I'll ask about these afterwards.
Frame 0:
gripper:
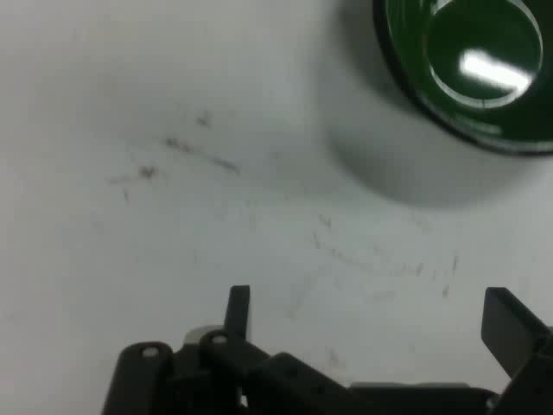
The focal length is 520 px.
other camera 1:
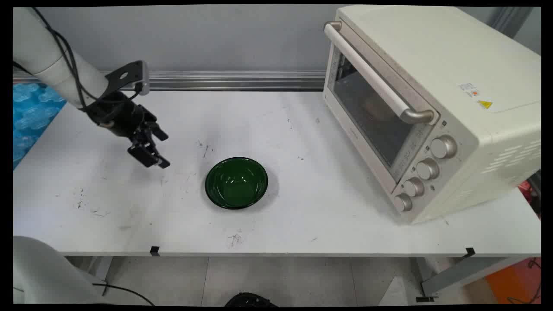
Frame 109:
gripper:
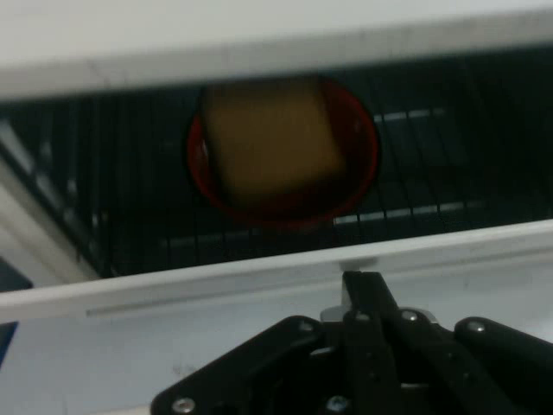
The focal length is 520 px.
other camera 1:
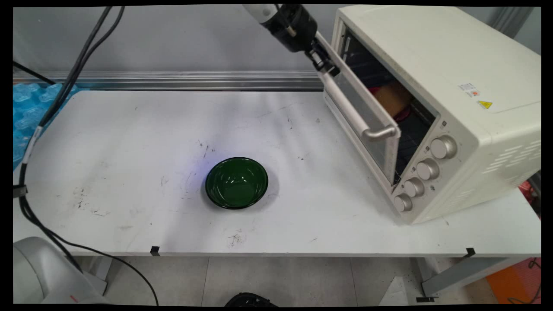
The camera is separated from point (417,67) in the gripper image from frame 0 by 296 millimetres.
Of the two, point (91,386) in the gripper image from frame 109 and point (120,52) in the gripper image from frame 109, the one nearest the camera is point (120,52) in the gripper image from frame 109.
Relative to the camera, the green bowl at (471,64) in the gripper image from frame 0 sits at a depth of 302 millimetres.
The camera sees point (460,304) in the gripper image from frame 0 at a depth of 297 millimetres.
